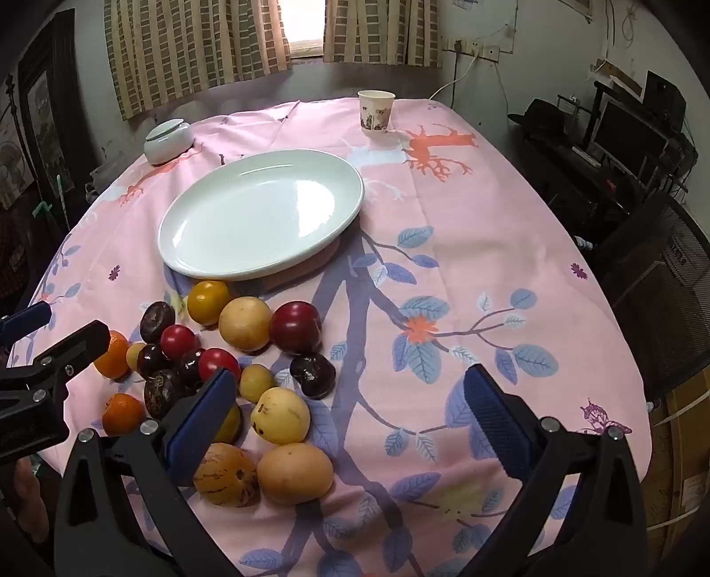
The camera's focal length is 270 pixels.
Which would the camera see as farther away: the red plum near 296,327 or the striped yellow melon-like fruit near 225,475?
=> red plum
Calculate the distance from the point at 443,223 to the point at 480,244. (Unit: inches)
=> 1.9
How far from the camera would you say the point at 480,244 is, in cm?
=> 26.6
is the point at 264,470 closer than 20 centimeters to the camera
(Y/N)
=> Y.
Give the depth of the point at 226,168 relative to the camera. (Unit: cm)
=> 35.3
